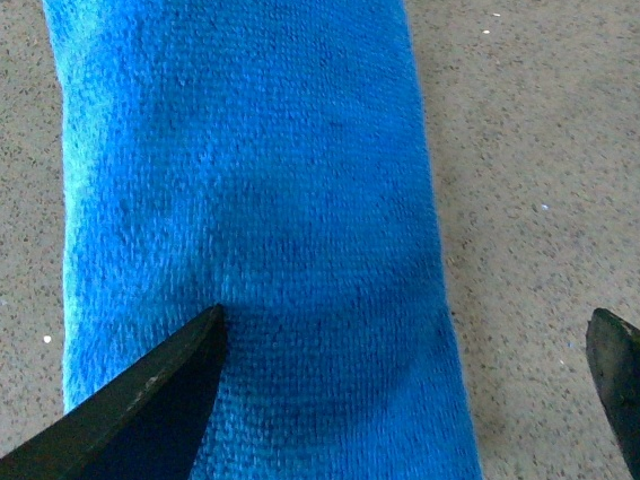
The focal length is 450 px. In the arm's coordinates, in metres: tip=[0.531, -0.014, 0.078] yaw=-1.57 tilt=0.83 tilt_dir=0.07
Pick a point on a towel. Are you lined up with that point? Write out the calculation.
Towel: at (246, 158)
Going straight down, the gripper lands at: (398, 331)
Gap right in the picture ≈ -0.036 m
Gap up in the picture ≈ 0.038 m
Picture right, in the arm's axes = (cos(yaw), sin(yaw)) = (cos(-1.57), sin(-1.57)) = (0.001, -1.000)
Picture up, in the arm's axes = (-sin(yaw), cos(yaw)) = (1.000, 0.001)
Move = gap right × picture right + gap up × picture up = -0.036 × (0.001, -1.000) + 0.038 × (1.000, 0.001) = (0.038, 0.036) m
Goal = tip + move = (0.531, -0.014) + (0.038, 0.036) = (0.569, 0.022) m
Length of the move = √(0.038² + 0.036²) = 0.052 m
Lined up (within 0.02 m)? 0.052 ≥ 0.02, so no
